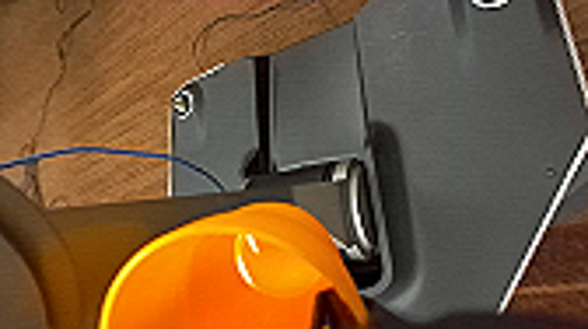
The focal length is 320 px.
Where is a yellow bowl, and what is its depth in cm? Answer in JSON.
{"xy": [232, 271], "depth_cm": 15.9}
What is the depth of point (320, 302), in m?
0.110
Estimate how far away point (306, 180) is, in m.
0.389
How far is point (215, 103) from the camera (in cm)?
61.2
